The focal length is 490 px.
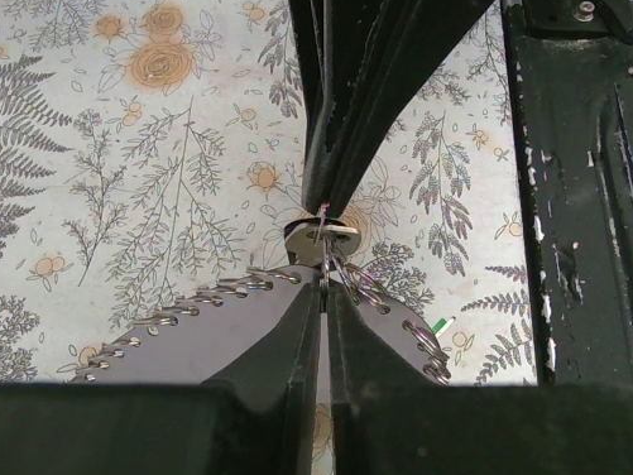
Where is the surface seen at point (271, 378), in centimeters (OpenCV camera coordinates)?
(-0.7, 2.3, 8.1)

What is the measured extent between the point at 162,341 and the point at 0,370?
0.144 metres

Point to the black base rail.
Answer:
(584, 176)

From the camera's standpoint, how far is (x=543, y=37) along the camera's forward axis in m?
0.325

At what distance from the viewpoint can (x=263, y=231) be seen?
0.280 metres

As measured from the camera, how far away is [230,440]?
0.127 feet

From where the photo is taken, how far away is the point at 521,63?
31.8cm

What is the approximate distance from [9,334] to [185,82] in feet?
0.599

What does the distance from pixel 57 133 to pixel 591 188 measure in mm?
329

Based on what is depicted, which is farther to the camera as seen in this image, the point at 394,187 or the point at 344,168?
the point at 394,187

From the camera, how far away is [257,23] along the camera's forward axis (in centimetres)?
34.6

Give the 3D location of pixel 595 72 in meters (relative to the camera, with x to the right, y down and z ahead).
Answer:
(0.182, -0.108, 0.311)

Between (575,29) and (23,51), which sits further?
(23,51)

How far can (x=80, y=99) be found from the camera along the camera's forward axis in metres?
0.326

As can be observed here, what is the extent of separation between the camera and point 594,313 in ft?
0.822

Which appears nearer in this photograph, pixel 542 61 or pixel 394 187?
pixel 394 187

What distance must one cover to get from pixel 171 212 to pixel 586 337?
23.6 centimetres

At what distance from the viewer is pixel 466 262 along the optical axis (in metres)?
0.267
